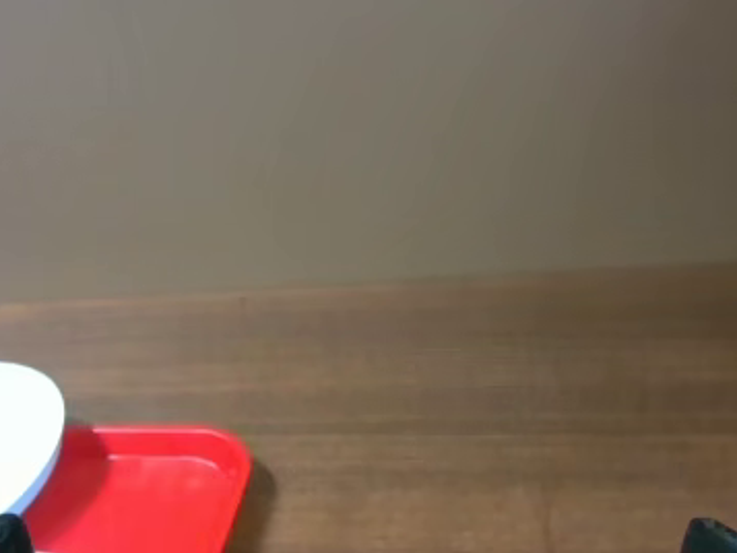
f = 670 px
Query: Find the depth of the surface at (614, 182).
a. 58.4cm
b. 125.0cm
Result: a
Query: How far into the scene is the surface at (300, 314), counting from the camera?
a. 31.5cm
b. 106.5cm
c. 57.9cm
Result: c
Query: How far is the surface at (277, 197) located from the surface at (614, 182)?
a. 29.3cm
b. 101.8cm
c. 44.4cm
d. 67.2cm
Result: a
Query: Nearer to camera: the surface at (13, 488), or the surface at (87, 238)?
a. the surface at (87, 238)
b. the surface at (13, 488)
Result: b
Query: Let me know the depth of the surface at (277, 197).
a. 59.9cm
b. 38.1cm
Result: a
